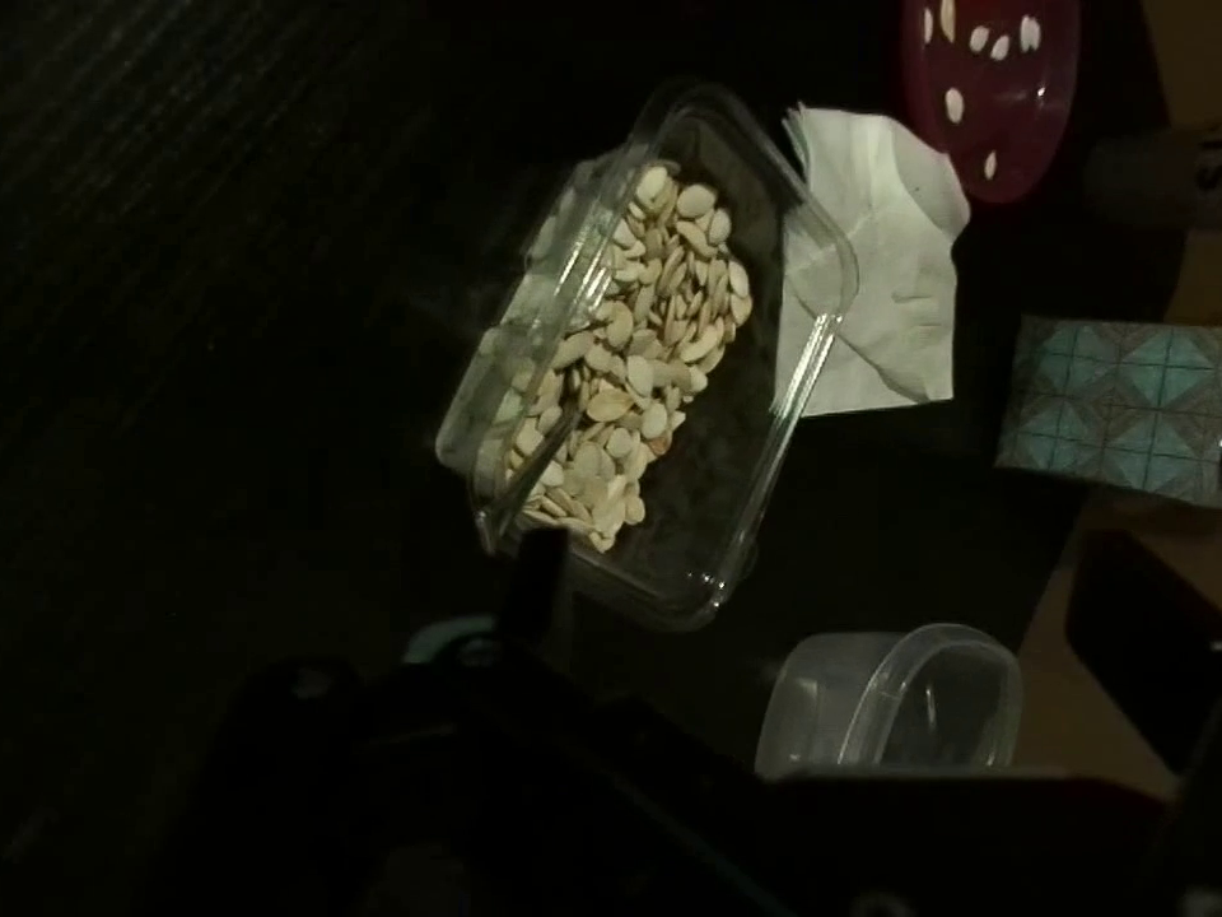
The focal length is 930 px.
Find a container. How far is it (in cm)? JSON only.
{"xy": [891, 702], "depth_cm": 44.7}
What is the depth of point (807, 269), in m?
0.427
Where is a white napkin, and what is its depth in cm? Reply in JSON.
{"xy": [885, 186], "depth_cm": 50.4}
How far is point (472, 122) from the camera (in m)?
0.334
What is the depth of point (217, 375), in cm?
28.8
